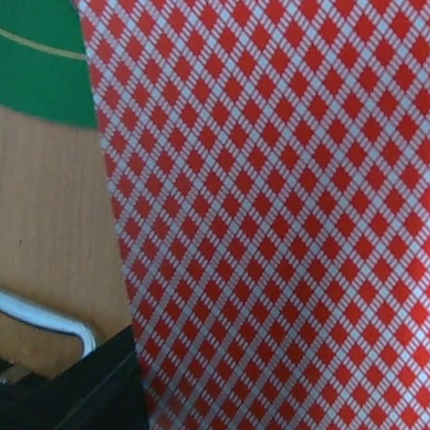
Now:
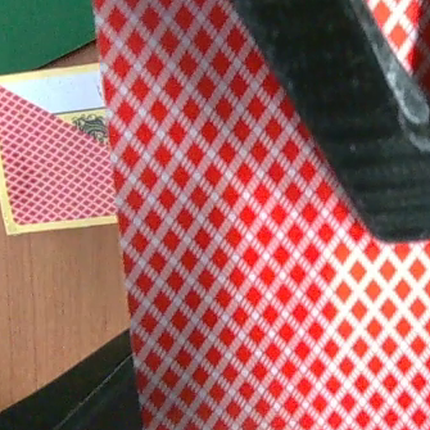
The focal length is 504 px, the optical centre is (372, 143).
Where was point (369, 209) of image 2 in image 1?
out of view
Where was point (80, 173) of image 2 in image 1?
hidden
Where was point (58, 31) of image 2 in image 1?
hidden
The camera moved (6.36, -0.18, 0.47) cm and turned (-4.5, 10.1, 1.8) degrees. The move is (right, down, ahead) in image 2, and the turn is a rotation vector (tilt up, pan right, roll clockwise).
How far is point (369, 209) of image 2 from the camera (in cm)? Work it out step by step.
In image 1: out of view, so can't triangulate
Depth ≈ 6.0 cm
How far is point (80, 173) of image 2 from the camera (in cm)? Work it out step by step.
In image 1: hidden, so can't triangulate
Depth ≈ 20.0 cm
